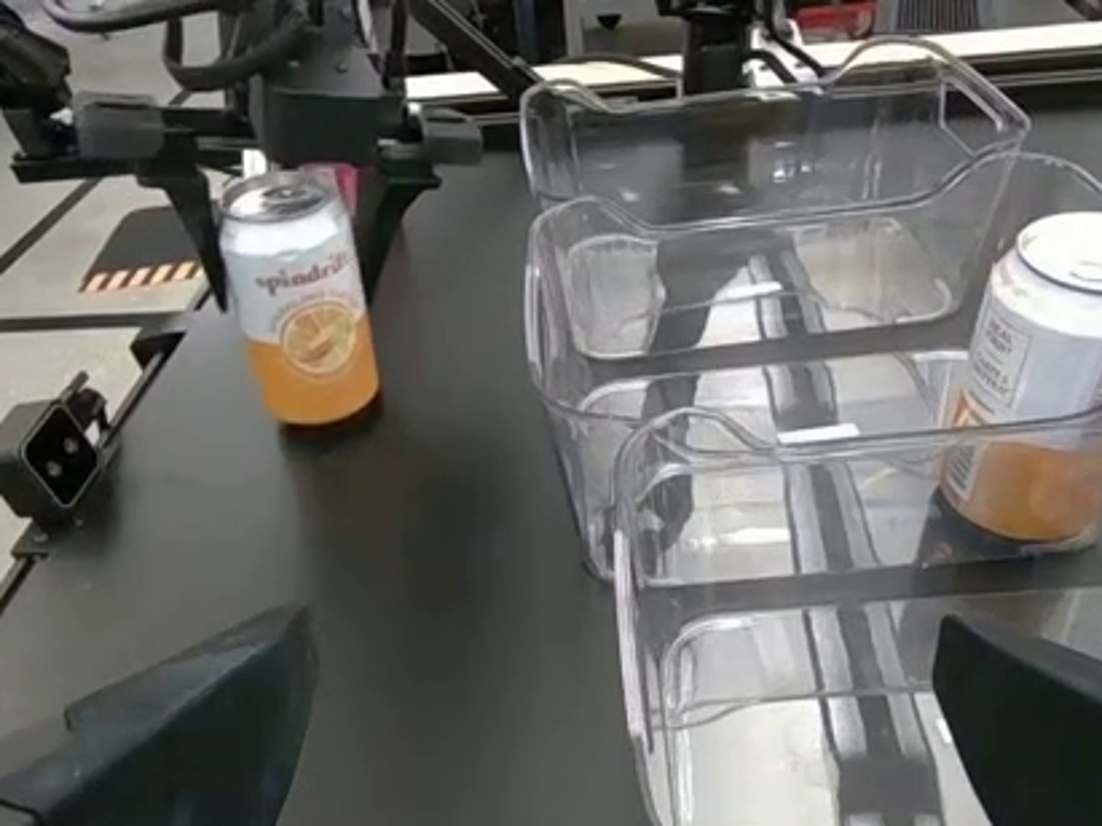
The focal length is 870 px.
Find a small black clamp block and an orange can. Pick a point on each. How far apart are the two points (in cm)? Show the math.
Small black clamp block: at (46, 454), depth ≈ 43.8 cm
Orange can: at (296, 293), depth ≈ 42.4 cm
Gap in the image plane ≈ 15.2 cm
Depth gap = 43.8 - 42.4 = 1.4 cm
Distance = √(gap in the image plane² + depth gap²) = √(15.2² + 1.4²) = 15.3 cm
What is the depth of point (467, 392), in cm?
49.9
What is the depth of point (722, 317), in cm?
51.6
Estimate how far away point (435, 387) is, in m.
0.505
